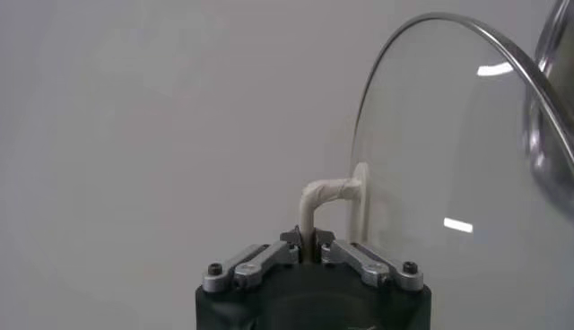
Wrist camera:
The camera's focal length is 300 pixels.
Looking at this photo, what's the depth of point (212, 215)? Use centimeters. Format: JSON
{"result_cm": 53.6}

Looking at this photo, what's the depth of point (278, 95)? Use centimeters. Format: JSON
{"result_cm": 50.2}

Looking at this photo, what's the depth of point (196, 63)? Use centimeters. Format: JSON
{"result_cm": 52.1}

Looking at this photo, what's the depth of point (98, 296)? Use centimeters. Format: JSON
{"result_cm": 58.0}

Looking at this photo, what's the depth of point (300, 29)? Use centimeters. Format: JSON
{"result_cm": 48.9}

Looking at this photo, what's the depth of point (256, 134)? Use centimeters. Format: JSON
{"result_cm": 51.2}

